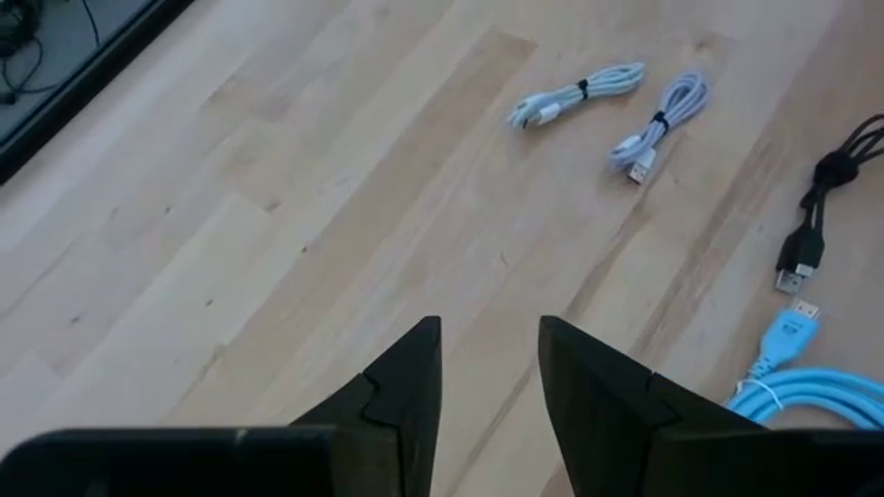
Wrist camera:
Query: At what distance from the camera does the plug at pixel <790, 333> appear, in inches?
Result: 10.4
